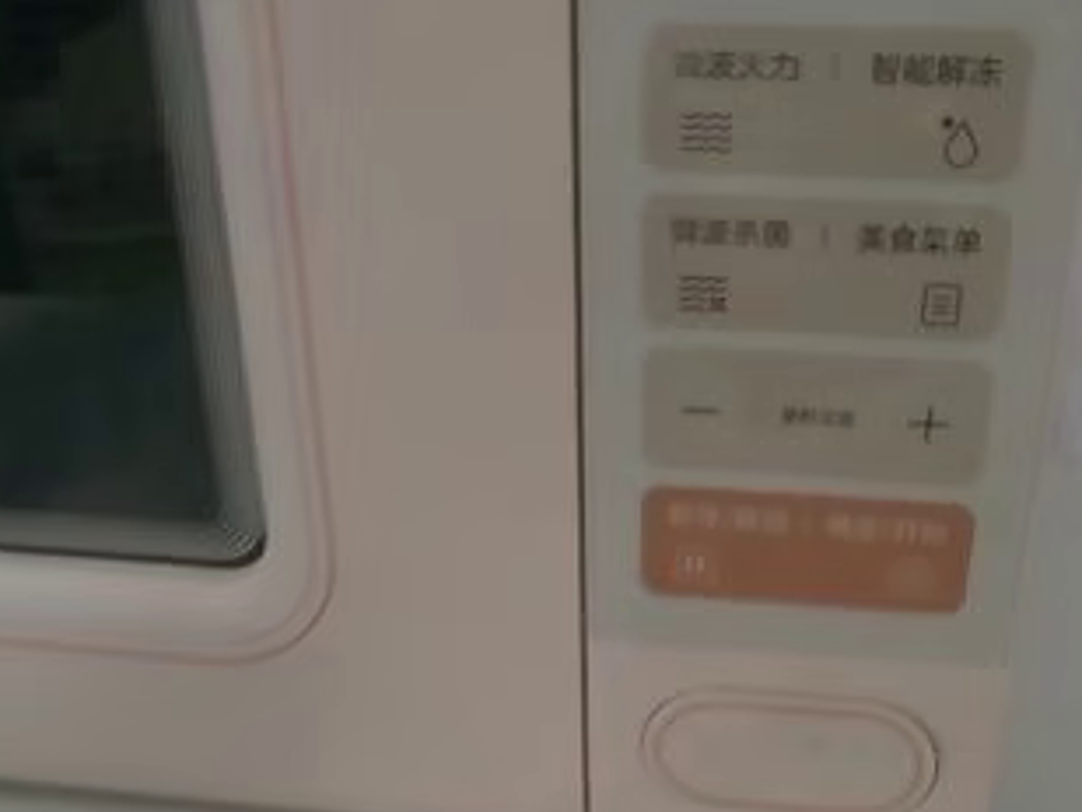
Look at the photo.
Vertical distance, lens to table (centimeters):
21.5
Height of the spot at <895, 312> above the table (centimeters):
13.4
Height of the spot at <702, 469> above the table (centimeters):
10.3
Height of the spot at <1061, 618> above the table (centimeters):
0.0
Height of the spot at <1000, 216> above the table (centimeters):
15.1
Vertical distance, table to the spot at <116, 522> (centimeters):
7.8
